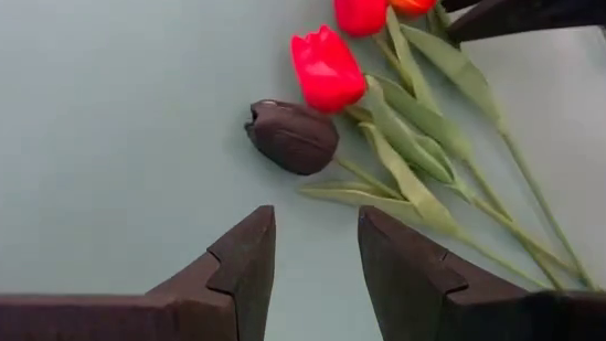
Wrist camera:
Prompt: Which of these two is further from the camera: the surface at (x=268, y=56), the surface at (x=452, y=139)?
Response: the surface at (x=452, y=139)

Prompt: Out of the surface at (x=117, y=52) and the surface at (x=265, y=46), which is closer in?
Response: the surface at (x=117, y=52)

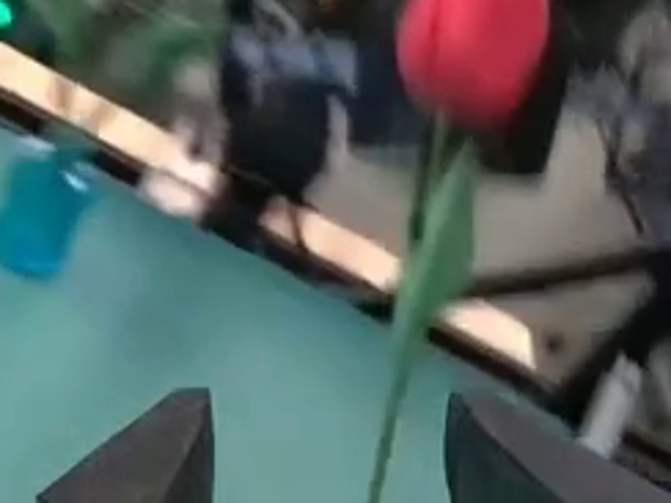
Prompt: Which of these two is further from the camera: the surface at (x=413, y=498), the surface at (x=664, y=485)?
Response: the surface at (x=664, y=485)

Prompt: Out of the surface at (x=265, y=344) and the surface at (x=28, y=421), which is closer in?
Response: the surface at (x=28, y=421)

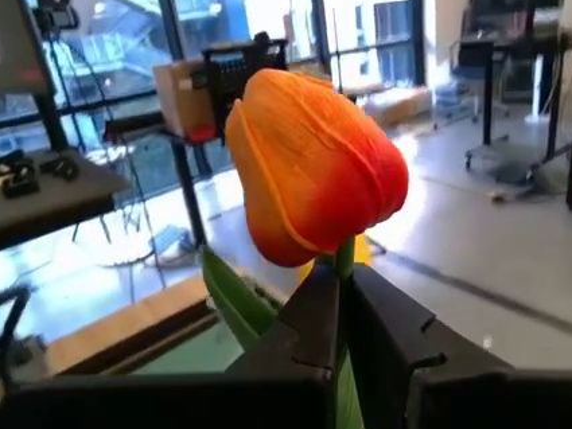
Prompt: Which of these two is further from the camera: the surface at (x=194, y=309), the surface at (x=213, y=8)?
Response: the surface at (x=213, y=8)

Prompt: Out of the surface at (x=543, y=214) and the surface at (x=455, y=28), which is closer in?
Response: the surface at (x=543, y=214)

